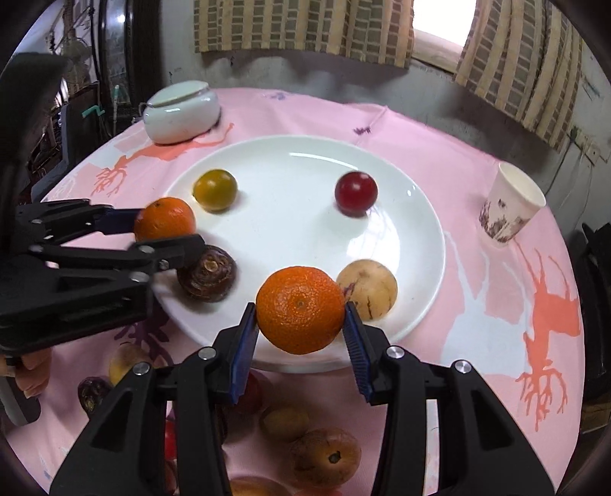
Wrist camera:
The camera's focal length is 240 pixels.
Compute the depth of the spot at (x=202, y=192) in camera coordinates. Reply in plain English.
The camera is 19.4 centimetres from the spot at (x=202, y=192).
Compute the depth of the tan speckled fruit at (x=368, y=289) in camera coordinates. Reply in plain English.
The camera is 13.8 centimetres from the tan speckled fruit at (x=368, y=289).
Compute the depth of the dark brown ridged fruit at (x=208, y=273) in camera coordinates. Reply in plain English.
The camera is 14.9 centimetres from the dark brown ridged fruit at (x=208, y=273).
